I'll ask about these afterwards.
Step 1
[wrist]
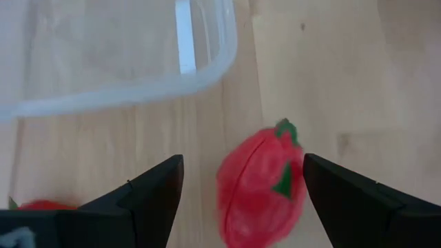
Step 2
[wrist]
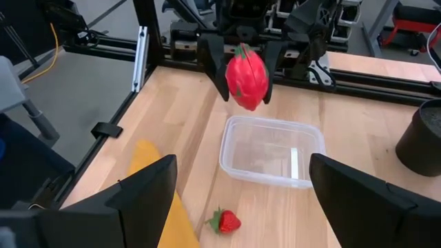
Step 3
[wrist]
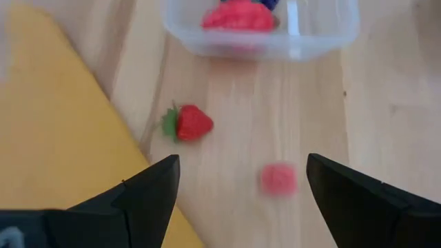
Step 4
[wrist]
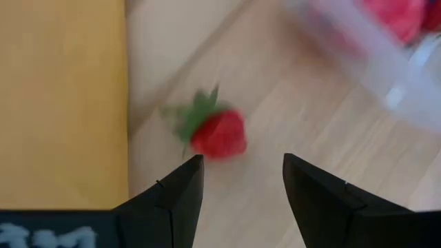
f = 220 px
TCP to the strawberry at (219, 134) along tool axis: 1 centimetre
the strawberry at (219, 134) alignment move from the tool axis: 1 centimetre to the left / 1 centimetre up
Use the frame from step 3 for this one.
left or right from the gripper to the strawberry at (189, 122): Left
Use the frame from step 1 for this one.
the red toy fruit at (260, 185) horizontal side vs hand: Right
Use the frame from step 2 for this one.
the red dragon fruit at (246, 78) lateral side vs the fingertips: Right
